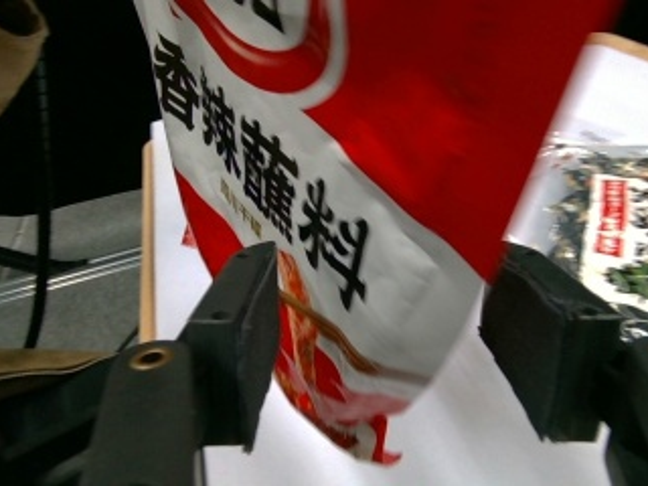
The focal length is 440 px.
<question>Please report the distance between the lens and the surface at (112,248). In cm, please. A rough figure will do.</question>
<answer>140 cm</answer>
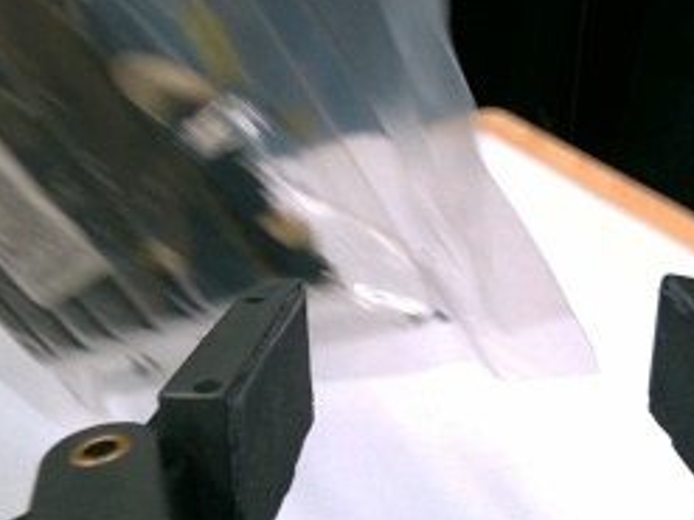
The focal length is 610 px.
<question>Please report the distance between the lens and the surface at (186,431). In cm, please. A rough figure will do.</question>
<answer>7 cm</answer>
